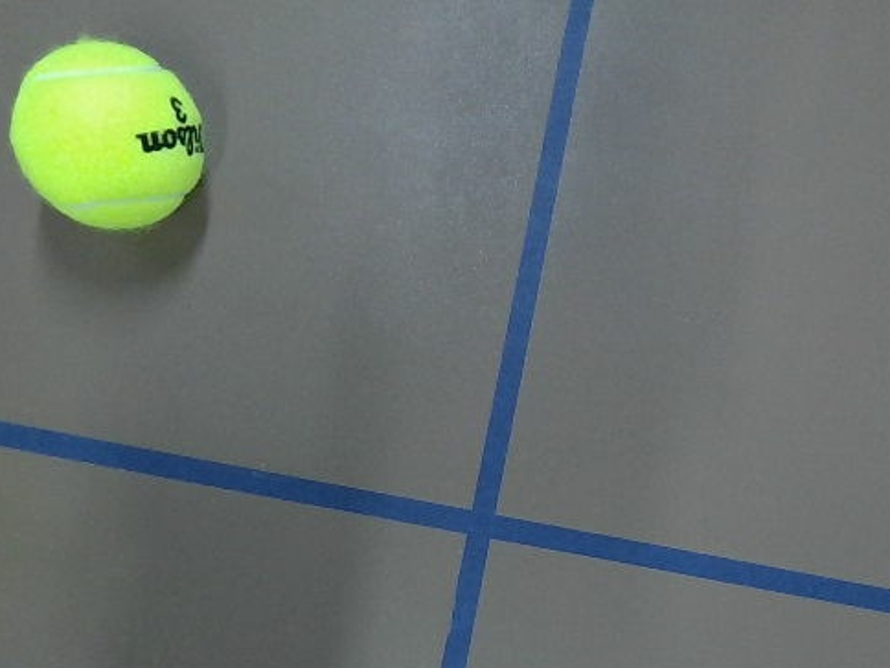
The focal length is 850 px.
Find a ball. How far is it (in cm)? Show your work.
Location: (105, 127)
Opposite edges: (54, 207), (158, 64)
Size in pixels = √((158 − 54)² + (207 − 64)²) = 177 px
True size ≈ 6.6 cm
Depth = focal length × true size / size in pixels = 850 × 6.6 / 177 = 31.7 cm
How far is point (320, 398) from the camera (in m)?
0.36
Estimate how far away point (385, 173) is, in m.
0.37
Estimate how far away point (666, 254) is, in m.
0.38
